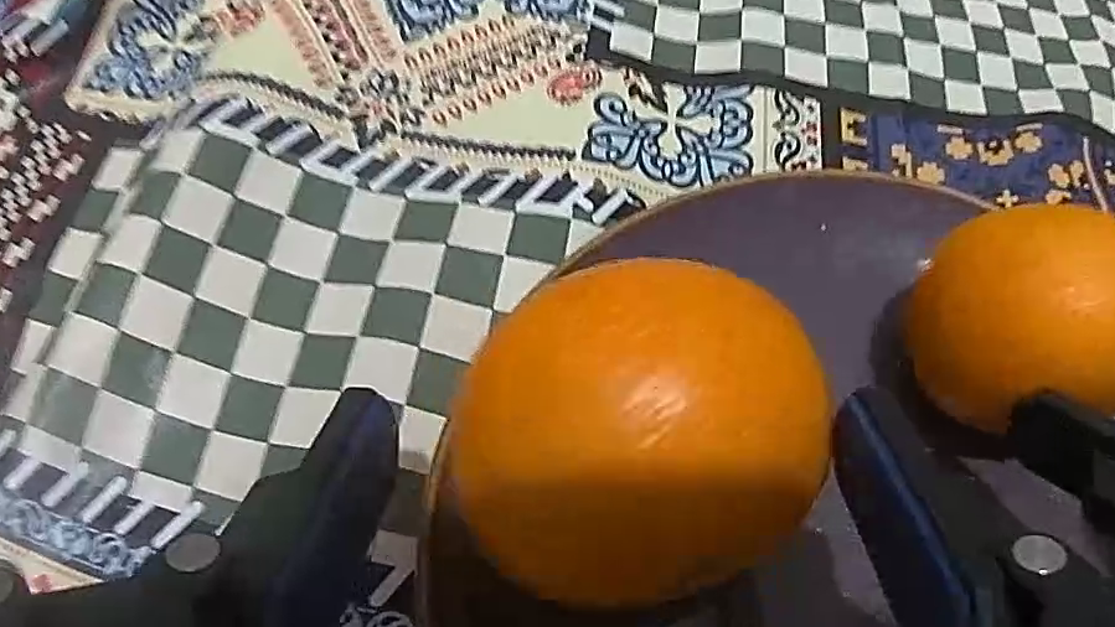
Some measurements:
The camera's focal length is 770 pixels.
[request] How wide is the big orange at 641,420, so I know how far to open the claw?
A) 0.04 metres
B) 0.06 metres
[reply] B) 0.06 metres
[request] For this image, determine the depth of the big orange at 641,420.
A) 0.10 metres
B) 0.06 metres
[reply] A) 0.10 metres
